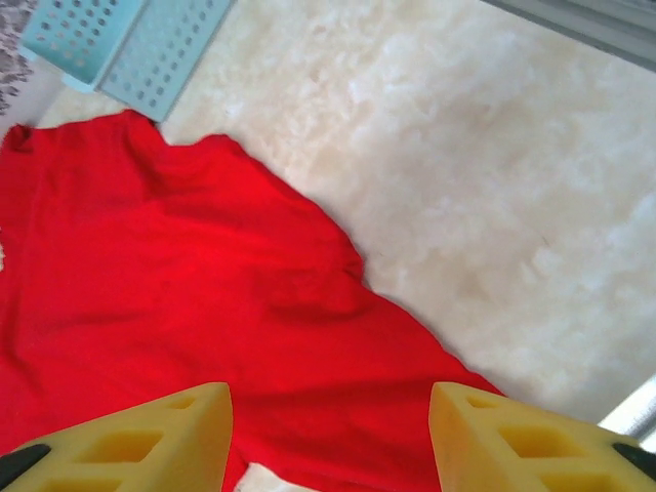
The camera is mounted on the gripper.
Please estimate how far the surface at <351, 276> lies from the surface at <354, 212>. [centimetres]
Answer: 5.0 cm
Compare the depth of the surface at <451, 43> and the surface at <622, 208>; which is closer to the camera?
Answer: the surface at <622, 208>
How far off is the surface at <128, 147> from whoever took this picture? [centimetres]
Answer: 44.4 cm
